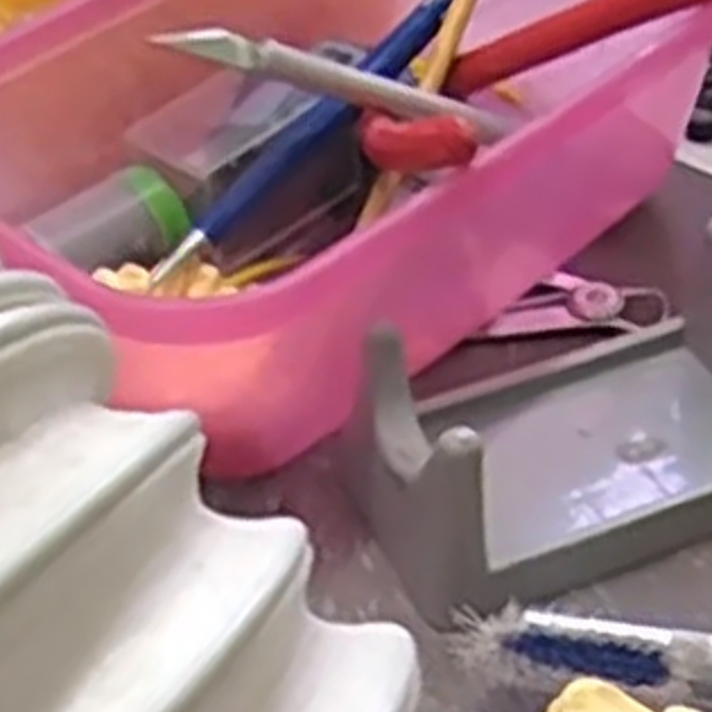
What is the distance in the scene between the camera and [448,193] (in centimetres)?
30.2

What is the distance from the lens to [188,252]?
1.127ft

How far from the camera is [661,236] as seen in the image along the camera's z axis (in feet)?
1.299

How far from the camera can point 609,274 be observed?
14.94 inches

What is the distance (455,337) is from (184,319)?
93 millimetres

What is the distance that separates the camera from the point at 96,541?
0.311 ft

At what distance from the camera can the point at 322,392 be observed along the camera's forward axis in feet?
1.060

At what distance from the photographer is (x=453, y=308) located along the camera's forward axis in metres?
0.354

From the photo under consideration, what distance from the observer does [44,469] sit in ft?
0.318

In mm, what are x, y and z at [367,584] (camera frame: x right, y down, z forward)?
(2, 46, 308)

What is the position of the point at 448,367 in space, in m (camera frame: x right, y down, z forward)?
(0.022, 0.003, 0.363)

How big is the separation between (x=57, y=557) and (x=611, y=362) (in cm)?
26.5

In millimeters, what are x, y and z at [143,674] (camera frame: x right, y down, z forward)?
(-13, 19, 93)

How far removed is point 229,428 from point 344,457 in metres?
0.030

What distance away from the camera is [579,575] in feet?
1.000
